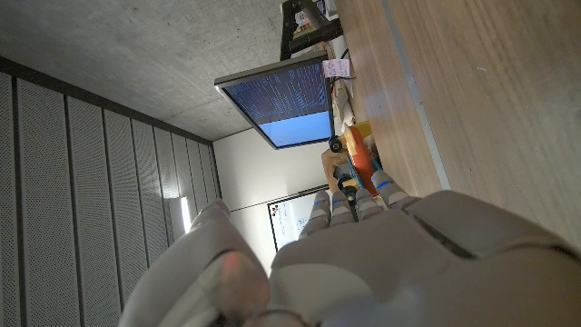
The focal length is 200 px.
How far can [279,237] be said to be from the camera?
81.94 inches

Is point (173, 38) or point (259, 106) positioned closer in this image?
point (259, 106)

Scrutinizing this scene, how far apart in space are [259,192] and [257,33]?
157.2cm

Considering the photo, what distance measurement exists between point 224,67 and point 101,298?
1513 millimetres

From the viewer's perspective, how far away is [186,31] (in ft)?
3.691

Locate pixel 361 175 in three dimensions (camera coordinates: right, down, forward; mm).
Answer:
(226, 6, 647)

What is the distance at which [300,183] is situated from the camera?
92.71 inches

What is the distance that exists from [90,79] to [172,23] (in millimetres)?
706

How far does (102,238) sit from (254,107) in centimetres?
125.1

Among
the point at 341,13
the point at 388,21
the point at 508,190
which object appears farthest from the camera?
the point at 341,13

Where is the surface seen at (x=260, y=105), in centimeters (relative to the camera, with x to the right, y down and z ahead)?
(-12.3, -24.4, 78.9)

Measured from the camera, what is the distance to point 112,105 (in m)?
1.489

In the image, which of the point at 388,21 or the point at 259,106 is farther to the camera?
the point at 259,106

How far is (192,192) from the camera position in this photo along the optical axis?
2038mm

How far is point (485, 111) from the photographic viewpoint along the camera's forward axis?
0.157 m

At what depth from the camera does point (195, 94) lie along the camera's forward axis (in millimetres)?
1640

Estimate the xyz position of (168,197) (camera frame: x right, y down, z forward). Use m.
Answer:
(-1.076, 0.193, 1.761)

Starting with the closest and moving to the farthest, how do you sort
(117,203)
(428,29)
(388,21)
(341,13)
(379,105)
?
(428,29) → (388,21) → (379,105) → (341,13) → (117,203)

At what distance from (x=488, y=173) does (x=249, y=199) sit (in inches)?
94.43

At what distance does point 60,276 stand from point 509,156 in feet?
5.456

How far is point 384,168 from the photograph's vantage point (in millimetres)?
491

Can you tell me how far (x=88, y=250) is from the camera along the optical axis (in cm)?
115.3

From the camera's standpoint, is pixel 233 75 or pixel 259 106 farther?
pixel 259 106
